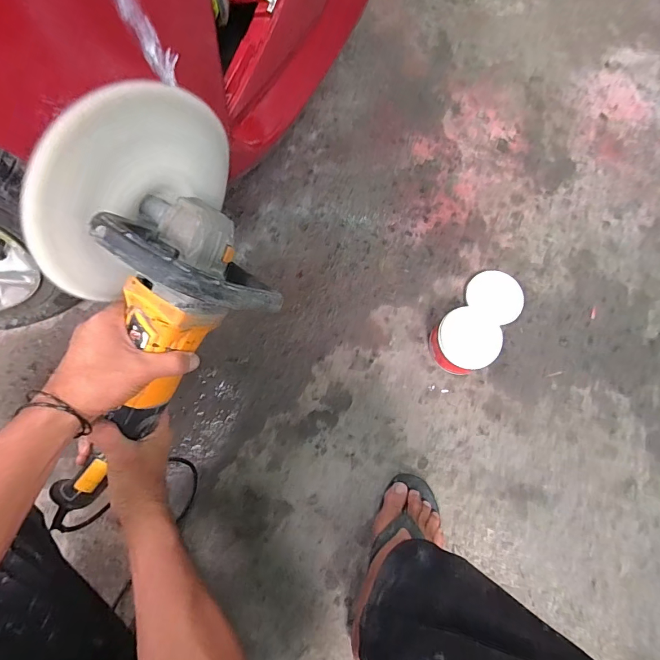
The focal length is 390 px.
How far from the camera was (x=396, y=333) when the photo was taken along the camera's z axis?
2.457 feet

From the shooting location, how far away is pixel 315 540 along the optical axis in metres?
0.652

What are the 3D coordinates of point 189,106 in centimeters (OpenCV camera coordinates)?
(-13.9, -22.0, 39.1)

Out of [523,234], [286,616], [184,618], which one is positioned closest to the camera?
[184,618]

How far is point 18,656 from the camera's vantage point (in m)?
0.340

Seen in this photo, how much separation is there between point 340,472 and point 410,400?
0.179m

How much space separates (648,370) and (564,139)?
21.18 inches

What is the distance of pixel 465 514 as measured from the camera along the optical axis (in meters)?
0.656

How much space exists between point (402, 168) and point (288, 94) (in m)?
0.359

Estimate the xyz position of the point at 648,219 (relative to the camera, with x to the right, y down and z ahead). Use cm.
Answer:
(69.4, -24.0, 84.9)

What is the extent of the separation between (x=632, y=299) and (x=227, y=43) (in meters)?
0.848

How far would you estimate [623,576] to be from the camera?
0.628 metres

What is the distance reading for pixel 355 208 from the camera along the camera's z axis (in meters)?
0.819

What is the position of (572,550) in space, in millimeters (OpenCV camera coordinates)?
(402, 366, 645)

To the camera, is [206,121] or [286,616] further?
[286,616]

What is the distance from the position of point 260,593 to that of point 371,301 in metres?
0.534

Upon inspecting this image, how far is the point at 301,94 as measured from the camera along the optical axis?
587 millimetres

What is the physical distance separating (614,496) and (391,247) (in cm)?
59.5

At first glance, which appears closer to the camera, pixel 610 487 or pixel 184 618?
pixel 184 618

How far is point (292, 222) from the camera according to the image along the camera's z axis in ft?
2.667

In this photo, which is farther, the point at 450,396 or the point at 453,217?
the point at 453,217

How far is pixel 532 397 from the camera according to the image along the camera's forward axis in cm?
72.5

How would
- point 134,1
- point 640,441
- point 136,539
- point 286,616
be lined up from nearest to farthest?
1. point 134,1
2. point 136,539
3. point 286,616
4. point 640,441
